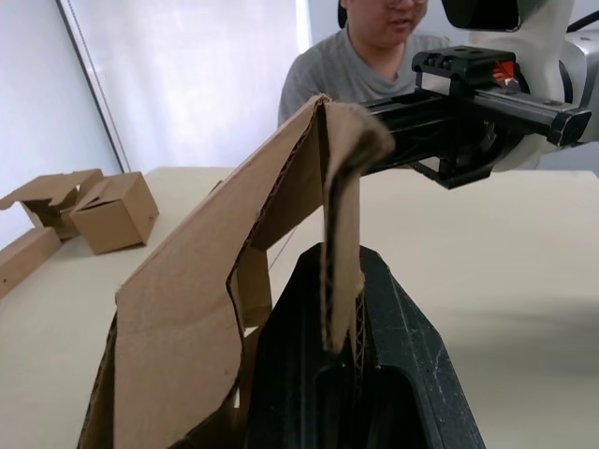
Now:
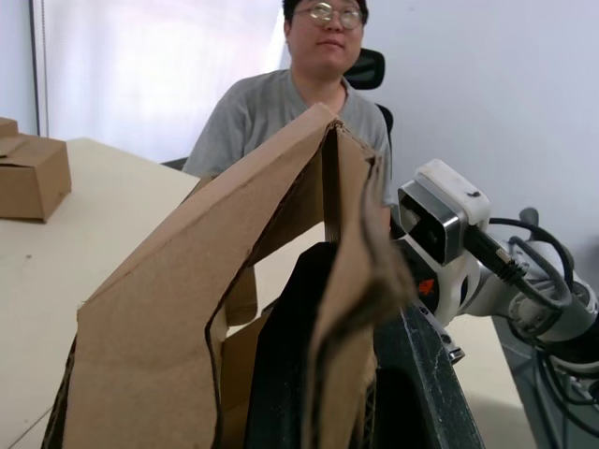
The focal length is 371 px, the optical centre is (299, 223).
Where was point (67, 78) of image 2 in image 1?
[131, 119]
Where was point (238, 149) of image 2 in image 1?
hidden
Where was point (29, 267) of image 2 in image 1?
hidden
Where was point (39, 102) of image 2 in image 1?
[116, 148]
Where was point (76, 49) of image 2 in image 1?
[130, 91]
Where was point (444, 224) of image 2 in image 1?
moved
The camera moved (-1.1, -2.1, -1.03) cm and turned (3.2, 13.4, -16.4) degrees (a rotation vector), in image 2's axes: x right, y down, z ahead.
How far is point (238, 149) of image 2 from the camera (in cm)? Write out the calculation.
Match in image 1: hidden, so can't triangulate
Depth ≈ 89.2 cm
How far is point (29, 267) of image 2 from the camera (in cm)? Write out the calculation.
Match in image 1: hidden, so can't triangulate
Depth ≈ 39.6 cm
